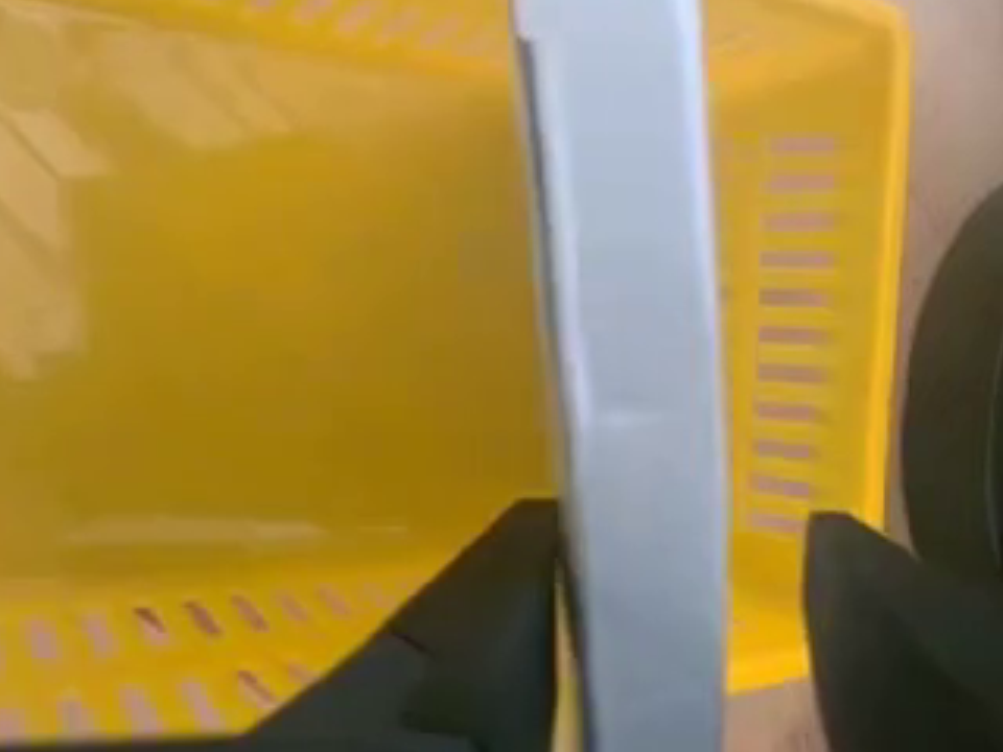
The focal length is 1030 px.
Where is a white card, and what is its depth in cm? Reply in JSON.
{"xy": [625, 396], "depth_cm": 8.3}
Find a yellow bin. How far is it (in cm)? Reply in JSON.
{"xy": [76, 305], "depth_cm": 15.1}
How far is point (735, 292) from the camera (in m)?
0.198
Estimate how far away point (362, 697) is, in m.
0.065
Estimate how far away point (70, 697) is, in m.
0.128
